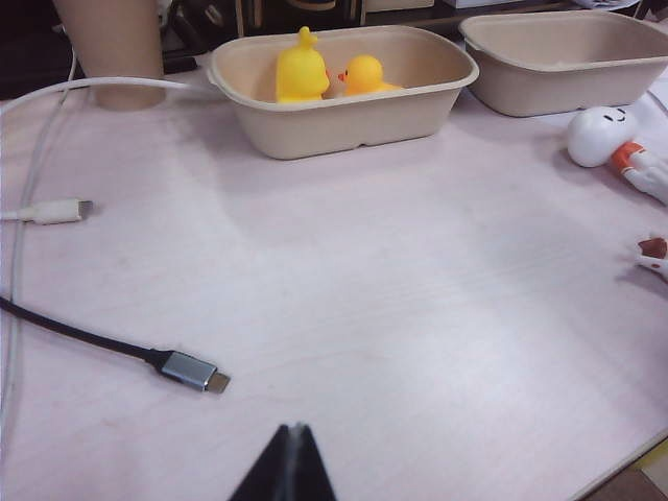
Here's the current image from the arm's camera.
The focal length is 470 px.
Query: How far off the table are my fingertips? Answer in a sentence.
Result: The drop is 9.2 centimeters.
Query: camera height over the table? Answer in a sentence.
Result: The camera is at 18.6 centimeters.
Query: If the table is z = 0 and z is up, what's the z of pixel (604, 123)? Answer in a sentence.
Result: Its height is 3.5 centimeters.
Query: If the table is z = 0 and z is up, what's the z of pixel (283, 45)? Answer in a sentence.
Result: It's 4.6 centimeters up.
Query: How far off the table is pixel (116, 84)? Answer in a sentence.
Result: It's 2.2 centimeters up.
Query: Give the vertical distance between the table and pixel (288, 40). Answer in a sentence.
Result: It's 4.9 centimeters up.
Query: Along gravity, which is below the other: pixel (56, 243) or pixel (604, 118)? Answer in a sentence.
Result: It's pixel (56, 243).
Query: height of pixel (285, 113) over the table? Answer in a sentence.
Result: Its height is 4.4 centimeters.
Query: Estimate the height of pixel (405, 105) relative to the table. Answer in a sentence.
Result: It's 3.6 centimeters up.
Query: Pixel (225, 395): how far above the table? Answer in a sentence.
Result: It's 0.0 centimeters up.
